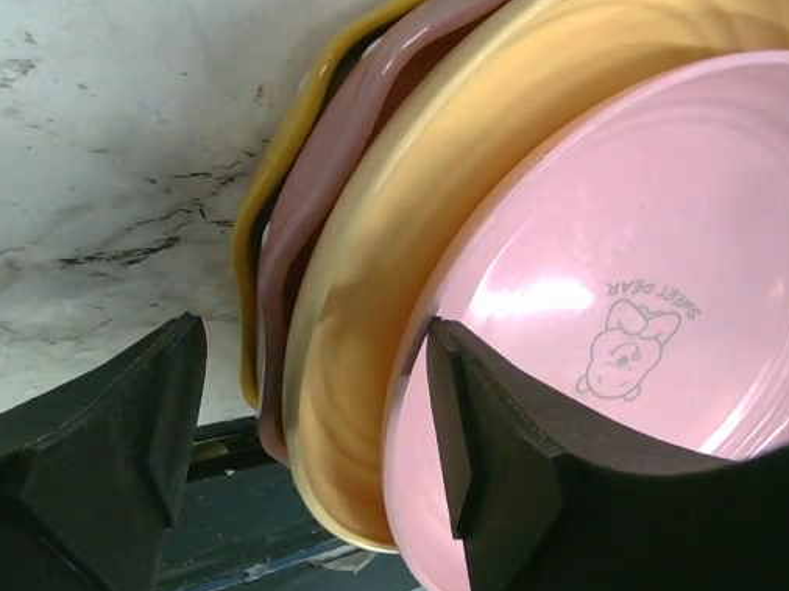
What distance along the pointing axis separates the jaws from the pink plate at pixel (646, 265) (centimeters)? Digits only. 4.0
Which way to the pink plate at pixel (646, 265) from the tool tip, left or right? right
